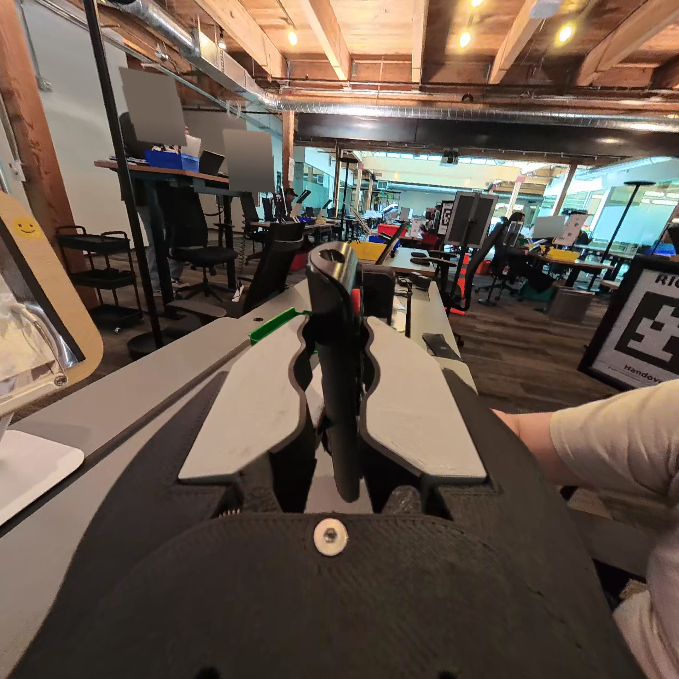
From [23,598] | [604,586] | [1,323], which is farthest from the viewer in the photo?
[604,586]

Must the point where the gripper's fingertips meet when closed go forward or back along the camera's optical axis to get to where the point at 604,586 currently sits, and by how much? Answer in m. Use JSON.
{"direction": "forward", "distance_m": 0.361}

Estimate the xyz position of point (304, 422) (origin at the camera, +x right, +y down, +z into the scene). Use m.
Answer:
(-0.009, 0.022, 0.075)

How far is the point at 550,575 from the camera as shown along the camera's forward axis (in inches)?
1.91

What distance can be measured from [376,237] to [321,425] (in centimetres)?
247.1

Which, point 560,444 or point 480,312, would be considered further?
point 480,312

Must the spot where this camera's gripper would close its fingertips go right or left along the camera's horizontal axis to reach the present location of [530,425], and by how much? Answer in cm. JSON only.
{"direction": "right", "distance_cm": 27.6}

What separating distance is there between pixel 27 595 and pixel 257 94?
655.9 centimetres

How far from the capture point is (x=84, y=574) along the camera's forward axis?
0.157ft

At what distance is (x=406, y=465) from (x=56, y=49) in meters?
6.13

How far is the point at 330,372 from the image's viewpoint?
0.13 m

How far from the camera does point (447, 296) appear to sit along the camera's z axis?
2.08 metres

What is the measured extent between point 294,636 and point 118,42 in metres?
6.67

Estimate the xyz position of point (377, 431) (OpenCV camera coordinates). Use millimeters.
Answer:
(10, 24, 73)

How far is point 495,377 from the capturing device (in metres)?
2.21

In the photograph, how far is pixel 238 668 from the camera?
3.7 cm

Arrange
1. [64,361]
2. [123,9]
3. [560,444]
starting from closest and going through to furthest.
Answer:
[64,361], [560,444], [123,9]

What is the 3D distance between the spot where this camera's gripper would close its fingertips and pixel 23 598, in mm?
391

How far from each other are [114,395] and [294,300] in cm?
79.8

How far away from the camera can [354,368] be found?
128mm

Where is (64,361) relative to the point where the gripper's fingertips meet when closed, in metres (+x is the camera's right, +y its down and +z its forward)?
(-0.328, 0.035, 0.198)

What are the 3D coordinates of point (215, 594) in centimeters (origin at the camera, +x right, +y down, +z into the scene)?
(-1.9, 3.8, 4.3)

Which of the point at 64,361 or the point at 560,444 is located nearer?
the point at 64,361

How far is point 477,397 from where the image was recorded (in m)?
0.09

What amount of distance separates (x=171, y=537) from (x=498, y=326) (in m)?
3.75

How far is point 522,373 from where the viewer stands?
230.6 cm
